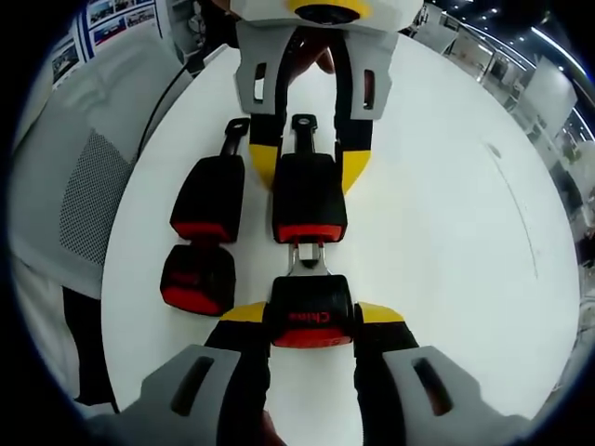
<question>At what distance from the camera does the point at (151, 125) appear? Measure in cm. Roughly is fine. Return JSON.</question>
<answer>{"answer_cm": 22}</answer>
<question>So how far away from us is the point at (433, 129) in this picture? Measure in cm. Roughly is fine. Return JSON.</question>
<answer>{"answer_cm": 23}</answer>
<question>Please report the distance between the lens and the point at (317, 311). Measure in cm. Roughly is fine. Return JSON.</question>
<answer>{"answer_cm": 11}</answer>
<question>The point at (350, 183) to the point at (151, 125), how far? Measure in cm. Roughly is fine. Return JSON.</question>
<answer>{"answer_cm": 32}</answer>
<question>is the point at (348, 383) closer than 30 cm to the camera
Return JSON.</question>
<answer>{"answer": true}</answer>
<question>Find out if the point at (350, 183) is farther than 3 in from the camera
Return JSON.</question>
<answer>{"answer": true}</answer>
